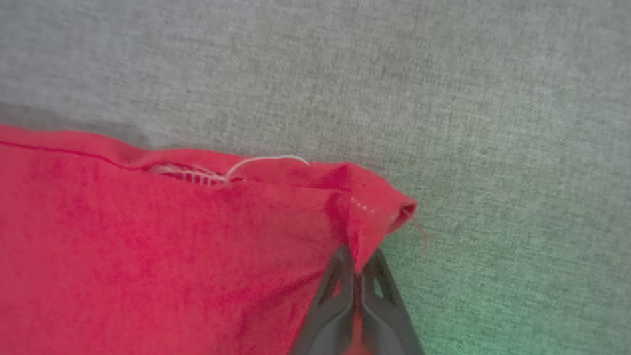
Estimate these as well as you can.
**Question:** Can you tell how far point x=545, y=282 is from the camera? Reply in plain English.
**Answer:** I'd say 9.2cm.

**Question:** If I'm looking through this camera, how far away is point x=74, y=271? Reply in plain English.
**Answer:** It's roughly 10.7cm from the lens.

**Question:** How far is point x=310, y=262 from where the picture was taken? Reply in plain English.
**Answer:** Looks like 9.8cm.

